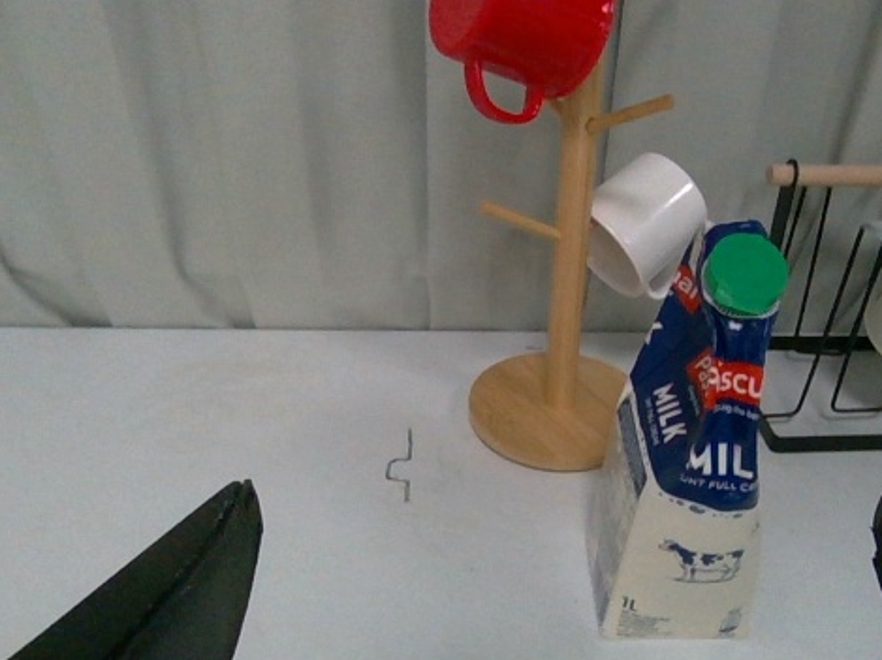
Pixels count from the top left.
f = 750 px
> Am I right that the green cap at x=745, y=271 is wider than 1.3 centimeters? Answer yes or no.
Yes
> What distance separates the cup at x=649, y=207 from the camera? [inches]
18.1
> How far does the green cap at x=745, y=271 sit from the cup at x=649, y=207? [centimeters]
18.5
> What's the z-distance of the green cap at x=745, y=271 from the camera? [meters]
0.282
